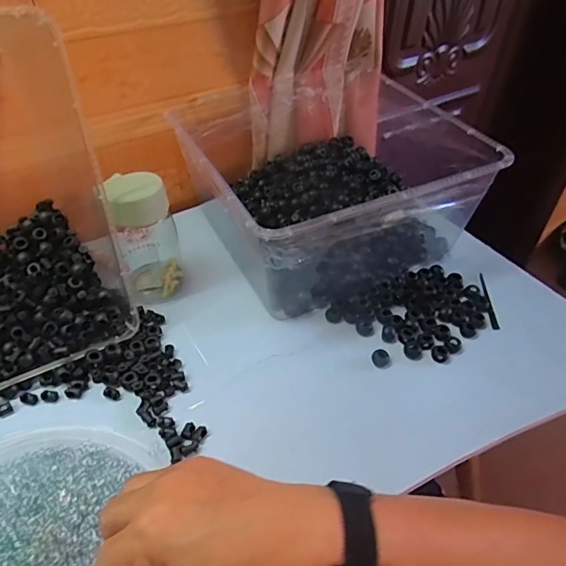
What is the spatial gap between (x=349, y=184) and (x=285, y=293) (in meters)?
0.208

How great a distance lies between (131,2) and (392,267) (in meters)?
0.419

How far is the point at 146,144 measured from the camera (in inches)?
24.79

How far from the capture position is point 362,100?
747 millimetres

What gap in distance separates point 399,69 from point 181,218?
0.727m

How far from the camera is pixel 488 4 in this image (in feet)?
3.926

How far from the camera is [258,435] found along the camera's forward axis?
0.446 metres

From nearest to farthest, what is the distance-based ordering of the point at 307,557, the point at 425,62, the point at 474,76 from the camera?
1. the point at 307,557
2. the point at 425,62
3. the point at 474,76

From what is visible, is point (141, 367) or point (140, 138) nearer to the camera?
point (141, 367)

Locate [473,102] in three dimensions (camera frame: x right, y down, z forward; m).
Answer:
(0.556, -0.528, 1.406)

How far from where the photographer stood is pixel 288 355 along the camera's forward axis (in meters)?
0.510

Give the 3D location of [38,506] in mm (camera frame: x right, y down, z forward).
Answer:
(-184, 168, 361)

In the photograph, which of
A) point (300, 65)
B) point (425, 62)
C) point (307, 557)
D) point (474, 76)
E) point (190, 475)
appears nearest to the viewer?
point (307, 557)

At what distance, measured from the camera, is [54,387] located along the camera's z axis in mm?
461

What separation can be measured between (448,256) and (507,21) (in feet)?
3.510

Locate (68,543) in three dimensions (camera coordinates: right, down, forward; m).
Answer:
(-0.154, 0.187, 0.345)

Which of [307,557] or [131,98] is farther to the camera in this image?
[131,98]

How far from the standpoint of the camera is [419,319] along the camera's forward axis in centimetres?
53.5

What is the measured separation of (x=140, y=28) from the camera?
1.781ft

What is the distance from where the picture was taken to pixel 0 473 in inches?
15.45

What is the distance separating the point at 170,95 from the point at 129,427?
0.404 m

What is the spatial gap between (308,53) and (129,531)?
23.69 inches

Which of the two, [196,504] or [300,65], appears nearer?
[196,504]
